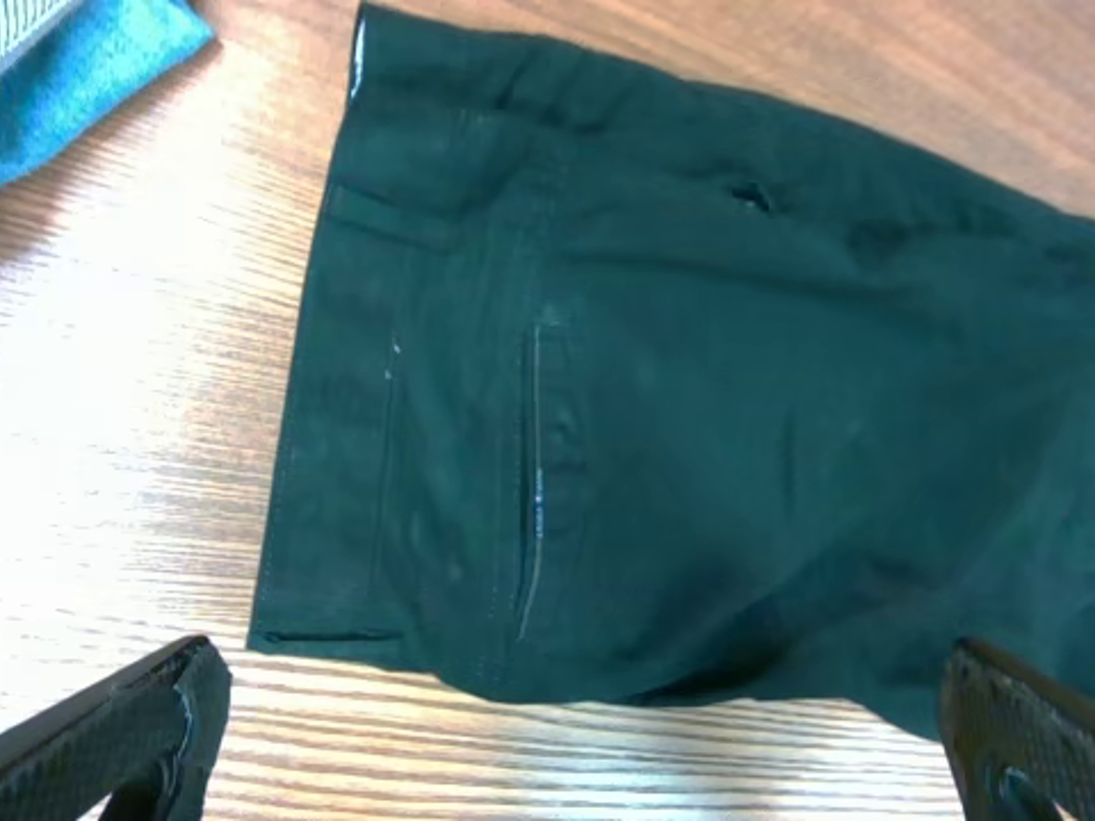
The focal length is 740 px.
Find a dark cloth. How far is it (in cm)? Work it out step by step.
Location: (719, 445)
Edge pixels: (711, 700), (822, 115)
Span in pixels = √((822 - 711)² + (700 - 115)²) = 595 px
Real span ≈ 27.3 cm
Depth = focal length × real span / span in pixels = 740 × 27.3 / 595 = 34.0 cm
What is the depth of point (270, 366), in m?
0.273
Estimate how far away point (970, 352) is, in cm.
37.8
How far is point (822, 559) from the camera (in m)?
0.344
